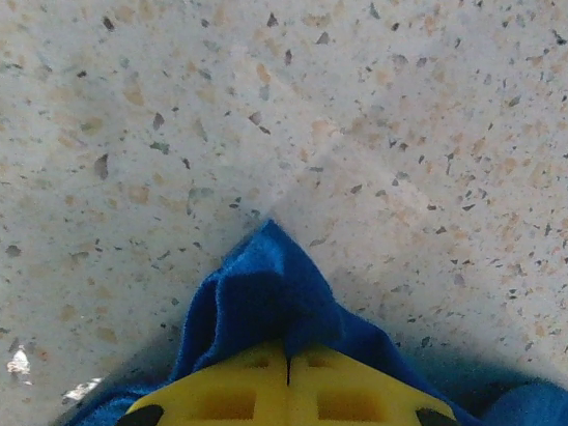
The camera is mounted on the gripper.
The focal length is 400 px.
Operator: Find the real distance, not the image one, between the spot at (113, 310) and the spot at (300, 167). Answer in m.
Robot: Approximately 0.046 m.
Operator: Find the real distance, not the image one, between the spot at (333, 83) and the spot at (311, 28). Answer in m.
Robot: Approximately 0.011 m.
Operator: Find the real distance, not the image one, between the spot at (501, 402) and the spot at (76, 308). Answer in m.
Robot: Approximately 0.119 m.
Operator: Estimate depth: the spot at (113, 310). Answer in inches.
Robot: Around 3.1 in.
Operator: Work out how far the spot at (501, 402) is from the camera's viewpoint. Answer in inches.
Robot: Somewhere near 4.7 in.
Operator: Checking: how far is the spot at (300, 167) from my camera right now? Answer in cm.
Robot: That's 8.1 cm.
